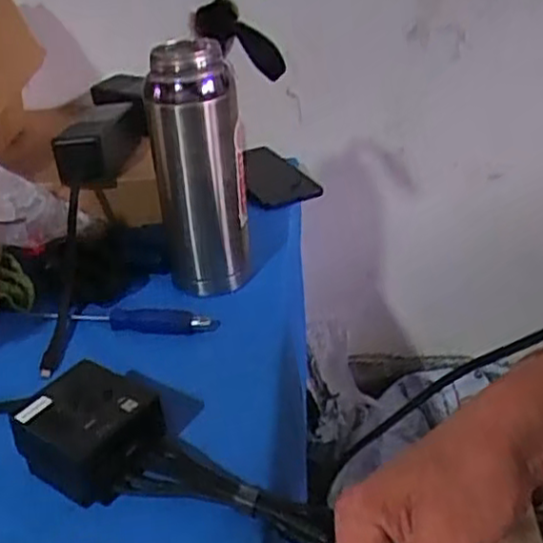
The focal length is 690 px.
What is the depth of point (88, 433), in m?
0.444
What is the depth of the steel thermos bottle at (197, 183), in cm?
62.5
